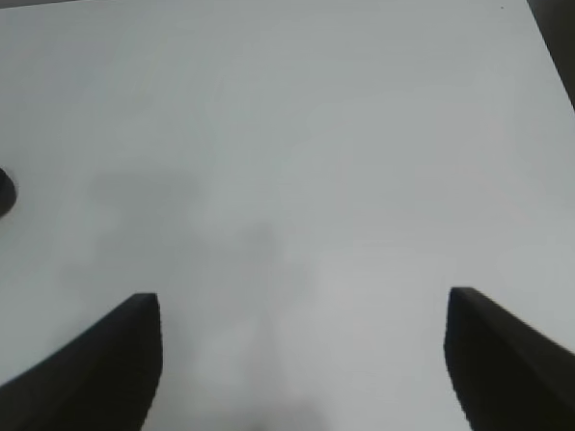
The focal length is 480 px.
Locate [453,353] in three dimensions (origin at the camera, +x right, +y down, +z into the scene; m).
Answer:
(0.029, 0.024, 0.087)

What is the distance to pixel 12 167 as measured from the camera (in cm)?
46.7

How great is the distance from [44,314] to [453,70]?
0.445 m

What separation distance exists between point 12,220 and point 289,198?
248 millimetres

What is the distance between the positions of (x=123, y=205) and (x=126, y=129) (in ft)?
0.301

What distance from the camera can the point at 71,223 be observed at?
0.430 metres

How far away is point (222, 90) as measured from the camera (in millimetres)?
505

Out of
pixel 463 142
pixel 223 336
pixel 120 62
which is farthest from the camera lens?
pixel 120 62

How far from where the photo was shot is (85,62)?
541mm

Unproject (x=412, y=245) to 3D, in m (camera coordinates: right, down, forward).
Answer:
(0.103, 0.025, 0.399)

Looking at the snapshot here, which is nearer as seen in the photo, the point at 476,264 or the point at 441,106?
the point at 476,264

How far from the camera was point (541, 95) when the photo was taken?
47.6 centimetres

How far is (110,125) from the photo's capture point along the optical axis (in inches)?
19.21

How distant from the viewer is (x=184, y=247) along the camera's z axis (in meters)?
0.411

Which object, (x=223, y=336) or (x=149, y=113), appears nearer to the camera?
(x=223, y=336)

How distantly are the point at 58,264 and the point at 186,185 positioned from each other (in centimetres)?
12.5

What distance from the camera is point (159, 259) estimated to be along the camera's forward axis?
1.336 ft

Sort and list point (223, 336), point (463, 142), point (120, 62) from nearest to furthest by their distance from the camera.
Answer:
1. point (223, 336)
2. point (463, 142)
3. point (120, 62)

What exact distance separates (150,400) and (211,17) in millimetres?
561

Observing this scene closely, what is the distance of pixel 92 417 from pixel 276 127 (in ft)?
1.381

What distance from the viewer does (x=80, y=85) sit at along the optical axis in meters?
0.522

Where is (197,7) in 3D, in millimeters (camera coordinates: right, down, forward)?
(-110, -254, 582)

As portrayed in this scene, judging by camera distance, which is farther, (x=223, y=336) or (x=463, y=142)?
(x=463, y=142)
